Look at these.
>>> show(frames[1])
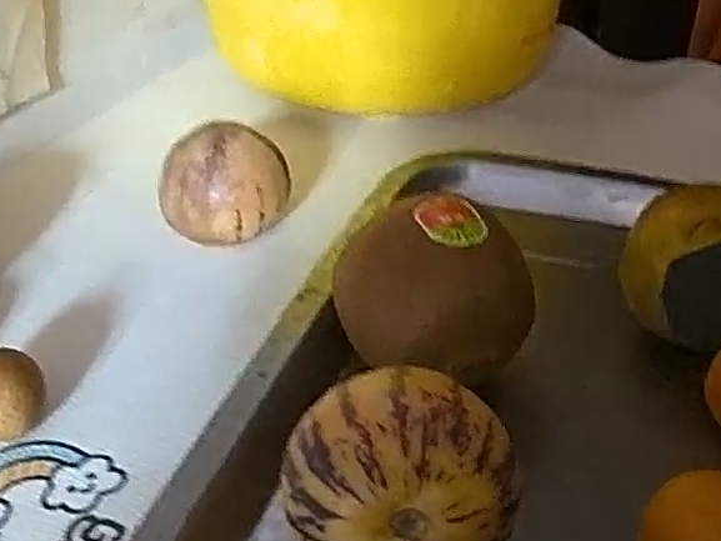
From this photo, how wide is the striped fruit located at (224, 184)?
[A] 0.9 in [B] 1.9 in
[B] 1.9 in
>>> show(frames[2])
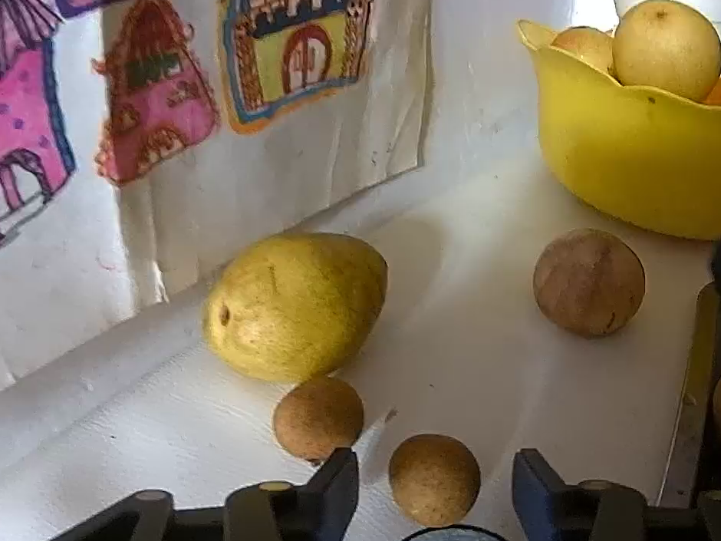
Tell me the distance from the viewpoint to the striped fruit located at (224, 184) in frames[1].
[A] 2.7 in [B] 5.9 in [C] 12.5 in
[C] 12.5 in
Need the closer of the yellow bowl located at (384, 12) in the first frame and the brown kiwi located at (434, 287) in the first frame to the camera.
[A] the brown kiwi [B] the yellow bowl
[A] the brown kiwi
